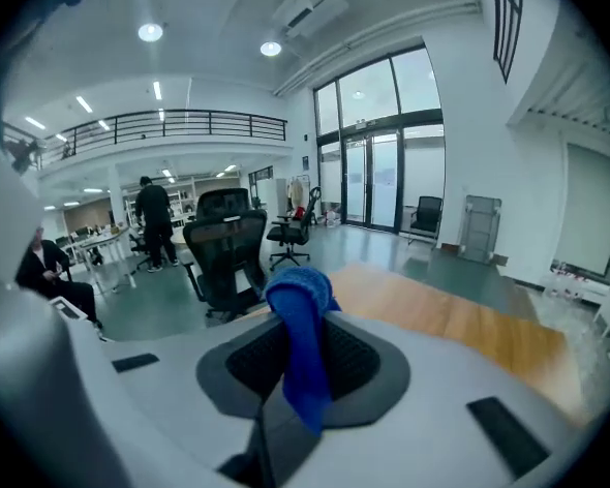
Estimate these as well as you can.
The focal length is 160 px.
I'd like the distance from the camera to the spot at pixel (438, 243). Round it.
258 cm.
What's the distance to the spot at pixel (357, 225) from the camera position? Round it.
434 cm.
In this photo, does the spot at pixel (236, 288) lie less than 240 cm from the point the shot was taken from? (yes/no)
Yes.
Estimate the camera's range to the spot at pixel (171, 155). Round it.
291 cm.
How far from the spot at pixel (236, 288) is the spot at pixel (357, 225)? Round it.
398 cm.
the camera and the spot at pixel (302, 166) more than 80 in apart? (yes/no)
Yes.
